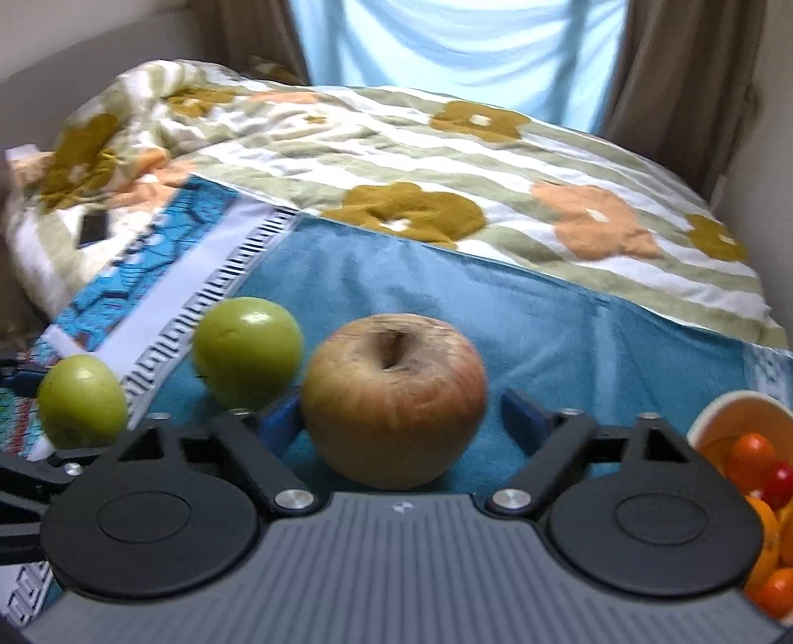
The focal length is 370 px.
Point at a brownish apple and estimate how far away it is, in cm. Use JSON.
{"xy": [395, 390], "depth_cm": 10.5}
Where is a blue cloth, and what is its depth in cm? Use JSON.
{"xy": [557, 341], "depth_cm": 21.4}
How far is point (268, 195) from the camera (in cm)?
67.8
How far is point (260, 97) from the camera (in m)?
0.946
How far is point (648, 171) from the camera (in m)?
0.855
